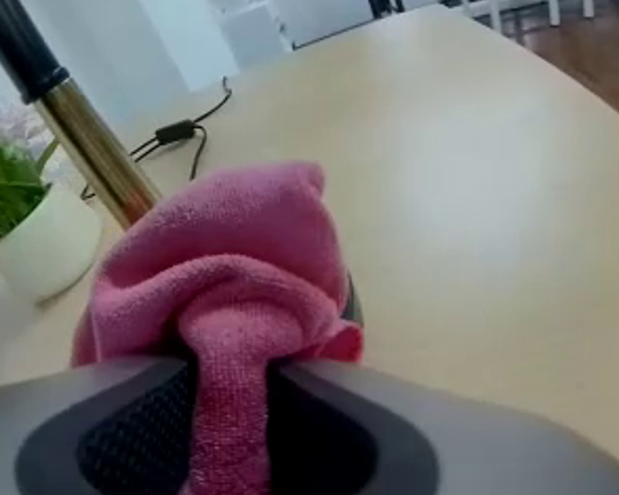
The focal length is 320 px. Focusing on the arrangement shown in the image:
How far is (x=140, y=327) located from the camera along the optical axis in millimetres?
89

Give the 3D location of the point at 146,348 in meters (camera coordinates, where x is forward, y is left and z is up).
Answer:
(0.091, 0.050, -0.034)

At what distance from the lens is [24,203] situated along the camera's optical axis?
0.701 feet

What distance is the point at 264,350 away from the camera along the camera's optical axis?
0.303ft

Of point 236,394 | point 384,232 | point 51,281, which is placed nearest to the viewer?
point 236,394

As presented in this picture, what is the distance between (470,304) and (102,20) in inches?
49.50

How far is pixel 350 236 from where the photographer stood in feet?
0.641

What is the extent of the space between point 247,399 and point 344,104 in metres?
0.312

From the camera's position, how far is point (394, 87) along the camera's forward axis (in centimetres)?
31.0

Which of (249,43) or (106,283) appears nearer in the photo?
(106,283)

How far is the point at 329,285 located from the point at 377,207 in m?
0.111

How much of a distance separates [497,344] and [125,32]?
1226mm

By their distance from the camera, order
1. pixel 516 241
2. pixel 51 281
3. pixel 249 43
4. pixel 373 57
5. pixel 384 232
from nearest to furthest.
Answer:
1. pixel 516 241
2. pixel 384 232
3. pixel 51 281
4. pixel 373 57
5. pixel 249 43

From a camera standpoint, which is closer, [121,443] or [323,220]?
[121,443]

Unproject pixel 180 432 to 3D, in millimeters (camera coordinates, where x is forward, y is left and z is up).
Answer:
(84, 35, -56)

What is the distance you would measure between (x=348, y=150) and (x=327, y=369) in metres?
0.203

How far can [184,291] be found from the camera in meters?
0.090

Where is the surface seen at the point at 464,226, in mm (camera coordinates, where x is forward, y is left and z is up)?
(172, -85, 10)

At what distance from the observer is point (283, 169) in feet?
0.324

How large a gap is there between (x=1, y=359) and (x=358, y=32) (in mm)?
706

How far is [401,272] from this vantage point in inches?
6.58

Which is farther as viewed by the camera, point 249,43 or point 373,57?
point 249,43

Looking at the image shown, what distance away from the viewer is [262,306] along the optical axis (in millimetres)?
96
